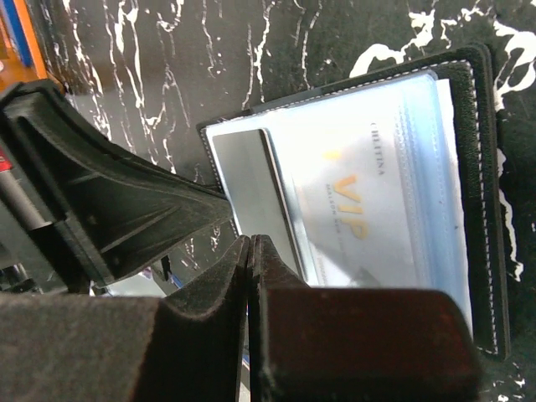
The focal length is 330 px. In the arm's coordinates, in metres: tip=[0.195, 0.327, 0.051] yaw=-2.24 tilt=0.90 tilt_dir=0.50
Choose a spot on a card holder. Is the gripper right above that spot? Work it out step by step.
Card holder: at (466, 66)
Going straight down, the gripper lands at: (289, 220)
Offset right in the picture ~ 0.057 m
Offset up in the picture ~ 0.079 m
Picture right, in the arm's axes = (cos(yaw), sin(yaw)) = (cos(-2.24), sin(-2.24)) = (-0.620, -0.784)
Picture up, in the arm's axes = (-sin(yaw), cos(yaw)) = (0.784, -0.620)
Move = offset right * picture right + offset up * picture up = 0.057 * (-0.620, -0.784) + 0.079 * (0.784, -0.620) = (0.027, -0.094) m
New position = tip + move = (0.195, 0.327) + (0.027, -0.094) = (0.222, 0.233) m
Length of the move = sqrt(0.027**2 + (-0.094)**2) = 0.098 m
Lined up (within 0.02 m)? 0.098 >= 0.02, so no
